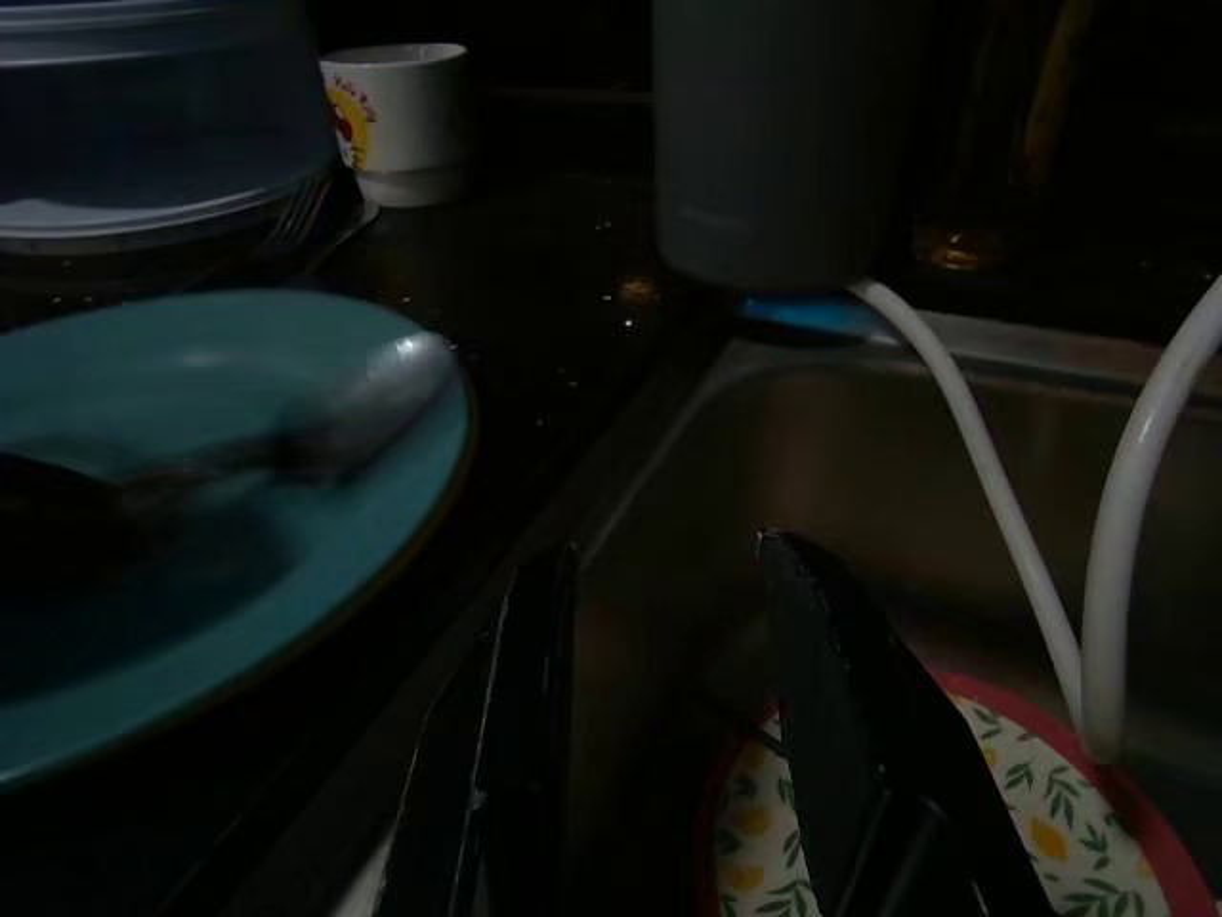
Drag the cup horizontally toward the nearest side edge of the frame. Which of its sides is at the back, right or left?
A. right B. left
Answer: A.
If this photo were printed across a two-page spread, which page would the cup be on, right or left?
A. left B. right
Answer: A.
